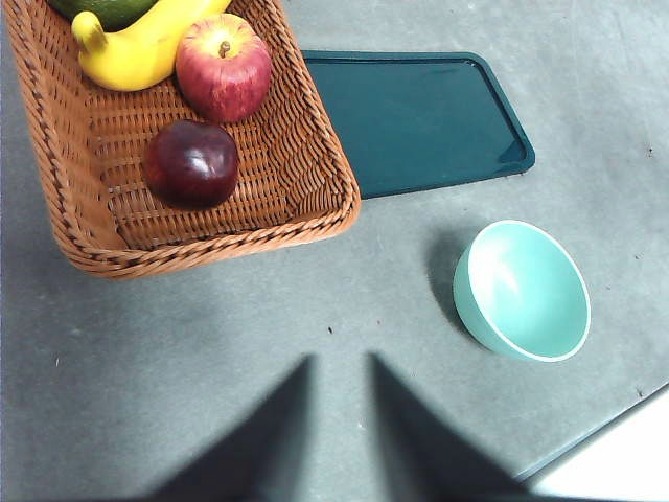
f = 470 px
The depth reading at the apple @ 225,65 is 0.34 m.
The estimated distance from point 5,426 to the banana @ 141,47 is 0.25 m.
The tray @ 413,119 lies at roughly 0.49 m from the camera.
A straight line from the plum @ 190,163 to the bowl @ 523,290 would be 0.32 m long.
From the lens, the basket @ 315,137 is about 0.36 m away.
